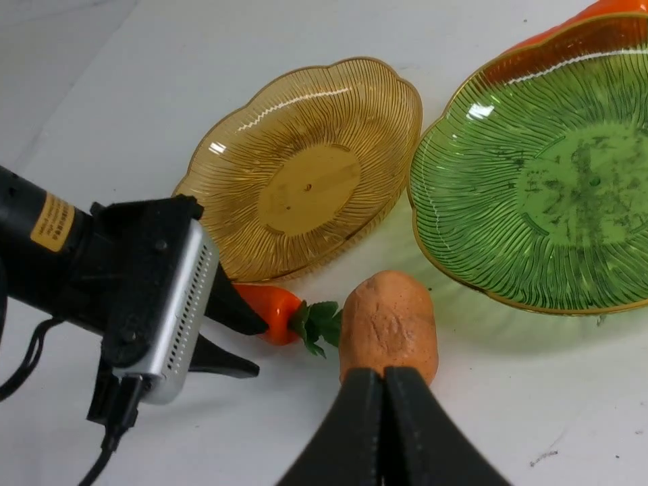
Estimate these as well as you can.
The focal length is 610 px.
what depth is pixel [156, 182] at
Pixel [156, 182] appears at a camera distance of 70.3 centimetres.
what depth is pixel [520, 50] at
Pixel [520, 50] appears at a camera distance of 46.8 centimetres.
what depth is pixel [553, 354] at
Pixel [553, 354] appears at a camera distance of 36.0 centimetres.
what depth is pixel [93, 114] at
Pixel [93, 114] appears at a camera distance of 89.7 centimetres.
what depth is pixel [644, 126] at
Pixel [644, 126] appears at a camera distance of 41.8 centimetres.
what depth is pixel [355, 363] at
Pixel [355, 363] appears at a camera distance of 35.5 centimetres.
